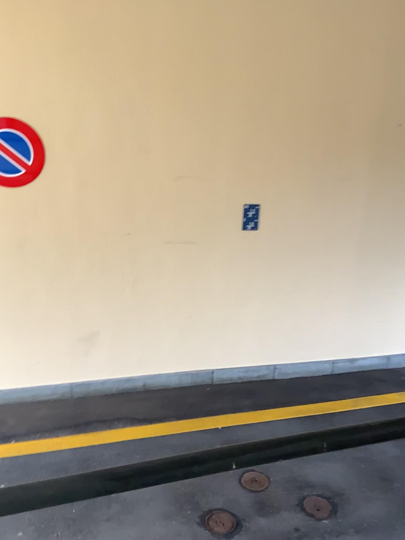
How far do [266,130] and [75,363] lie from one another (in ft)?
8.19

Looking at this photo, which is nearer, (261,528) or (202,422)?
(261,528)

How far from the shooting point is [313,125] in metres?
4.33

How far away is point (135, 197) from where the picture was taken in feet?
13.6

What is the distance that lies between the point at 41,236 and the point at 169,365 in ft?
5.18

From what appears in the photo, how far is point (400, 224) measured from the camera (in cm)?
479

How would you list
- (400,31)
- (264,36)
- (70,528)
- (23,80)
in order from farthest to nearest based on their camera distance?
(400,31)
(264,36)
(23,80)
(70,528)

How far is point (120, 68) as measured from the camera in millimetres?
3832

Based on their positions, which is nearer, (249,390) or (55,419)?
(55,419)

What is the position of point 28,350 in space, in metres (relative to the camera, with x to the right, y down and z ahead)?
(-1.43, 0.66, 4.30)

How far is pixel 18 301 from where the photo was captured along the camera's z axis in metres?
4.17

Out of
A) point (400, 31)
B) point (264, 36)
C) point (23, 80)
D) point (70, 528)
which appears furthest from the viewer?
point (400, 31)

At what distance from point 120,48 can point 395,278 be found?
10.3 feet

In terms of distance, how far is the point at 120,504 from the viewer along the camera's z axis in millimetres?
3351

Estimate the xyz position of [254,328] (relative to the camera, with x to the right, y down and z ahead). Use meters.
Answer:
(0.47, 0.53, 4.77)

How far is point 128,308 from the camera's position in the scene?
4416 mm

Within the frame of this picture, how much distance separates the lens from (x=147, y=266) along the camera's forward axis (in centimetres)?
435

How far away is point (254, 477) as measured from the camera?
11.9 feet

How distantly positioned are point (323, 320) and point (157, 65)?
8.75ft

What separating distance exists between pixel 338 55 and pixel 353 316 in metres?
2.29

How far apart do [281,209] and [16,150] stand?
7.11 ft

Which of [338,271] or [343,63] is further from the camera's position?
[338,271]

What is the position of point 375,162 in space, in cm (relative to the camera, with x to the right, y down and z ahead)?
(150, -93, 457)
